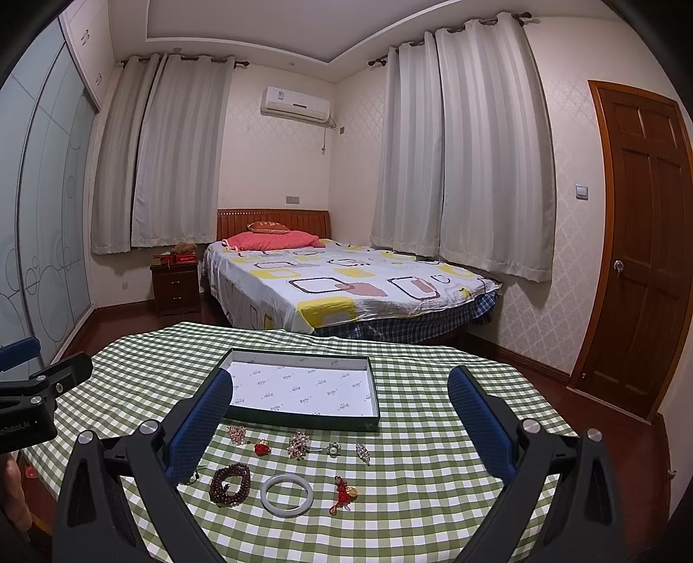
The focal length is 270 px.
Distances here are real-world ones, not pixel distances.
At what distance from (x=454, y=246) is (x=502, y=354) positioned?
34.37 inches

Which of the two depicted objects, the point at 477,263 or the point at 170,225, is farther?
the point at 170,225

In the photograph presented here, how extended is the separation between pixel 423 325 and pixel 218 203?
2.361 metres

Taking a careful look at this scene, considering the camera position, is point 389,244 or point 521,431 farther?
point 389,244

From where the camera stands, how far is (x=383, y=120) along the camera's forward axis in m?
2.102

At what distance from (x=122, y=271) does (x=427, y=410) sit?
2817 millimetres

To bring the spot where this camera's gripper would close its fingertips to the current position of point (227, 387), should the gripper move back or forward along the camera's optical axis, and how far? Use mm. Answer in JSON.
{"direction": "back", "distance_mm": 25}

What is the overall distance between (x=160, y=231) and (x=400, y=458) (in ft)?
8.723

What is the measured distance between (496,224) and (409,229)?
79.5 centimetres

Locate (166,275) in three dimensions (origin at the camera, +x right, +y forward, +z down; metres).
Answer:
(-1.504, 2.001, -0.194)

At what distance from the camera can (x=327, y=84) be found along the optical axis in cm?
267.8

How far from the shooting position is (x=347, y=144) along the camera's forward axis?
2.770 metres

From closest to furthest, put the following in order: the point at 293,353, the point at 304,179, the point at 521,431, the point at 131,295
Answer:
the point at 521,431, the point at 293,353, the point at 131,295, the point at 304,179

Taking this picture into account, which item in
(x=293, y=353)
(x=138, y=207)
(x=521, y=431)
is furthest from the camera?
(x=138, y=207)

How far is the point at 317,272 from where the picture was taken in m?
1.339

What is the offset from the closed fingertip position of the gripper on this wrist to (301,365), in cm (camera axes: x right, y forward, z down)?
(-8.3, 47.2, 12.2)

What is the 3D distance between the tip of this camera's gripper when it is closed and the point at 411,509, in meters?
0.284

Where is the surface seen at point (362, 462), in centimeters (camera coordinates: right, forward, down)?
(3.8, 34.2, 24.7)

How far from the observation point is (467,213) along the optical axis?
5.458 feet

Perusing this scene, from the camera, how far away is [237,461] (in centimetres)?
32.3

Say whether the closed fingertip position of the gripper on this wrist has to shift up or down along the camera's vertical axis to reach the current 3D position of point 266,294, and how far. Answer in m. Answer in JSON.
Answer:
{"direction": "up", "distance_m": 0.050}

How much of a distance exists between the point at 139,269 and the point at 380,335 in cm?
243.3

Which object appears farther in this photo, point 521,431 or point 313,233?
point 313,233

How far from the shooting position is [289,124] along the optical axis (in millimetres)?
2641

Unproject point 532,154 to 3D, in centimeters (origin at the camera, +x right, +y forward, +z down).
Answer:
(120.7, 112.5, -88.4)

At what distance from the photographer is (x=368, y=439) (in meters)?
0.392

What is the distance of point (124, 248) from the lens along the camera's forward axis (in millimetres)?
1876
